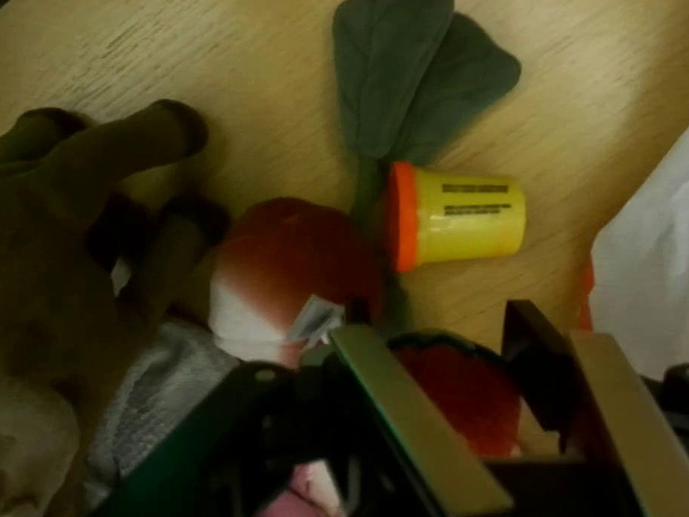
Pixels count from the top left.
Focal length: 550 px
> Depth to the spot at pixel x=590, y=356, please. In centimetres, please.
around 12.7 centimetres
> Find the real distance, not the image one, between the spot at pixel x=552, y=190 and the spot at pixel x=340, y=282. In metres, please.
around 0.123 metres
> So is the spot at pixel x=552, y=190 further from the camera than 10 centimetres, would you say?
yes
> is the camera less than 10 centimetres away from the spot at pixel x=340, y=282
no
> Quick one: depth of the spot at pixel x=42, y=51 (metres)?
around 0.290 metres
